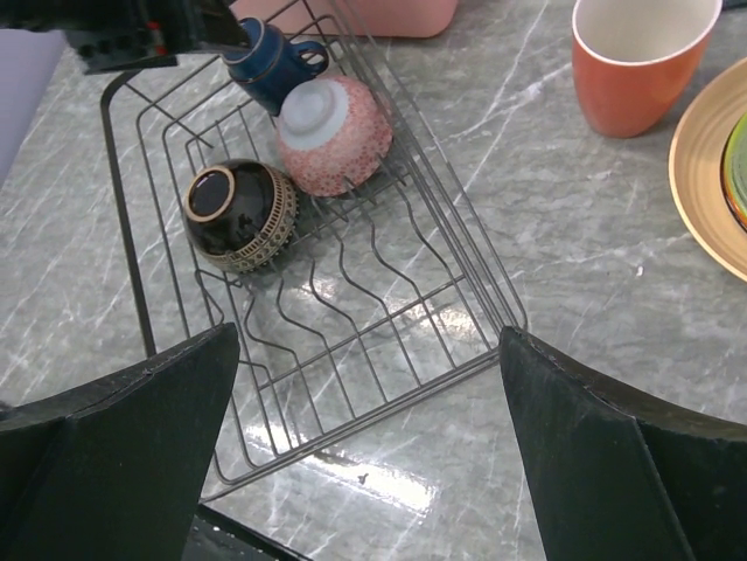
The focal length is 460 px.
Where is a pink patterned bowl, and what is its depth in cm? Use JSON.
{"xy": [335, 134], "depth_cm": 38.5}
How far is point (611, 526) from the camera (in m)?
0.076
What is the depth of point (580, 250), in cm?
35.7
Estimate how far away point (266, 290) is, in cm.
45.4
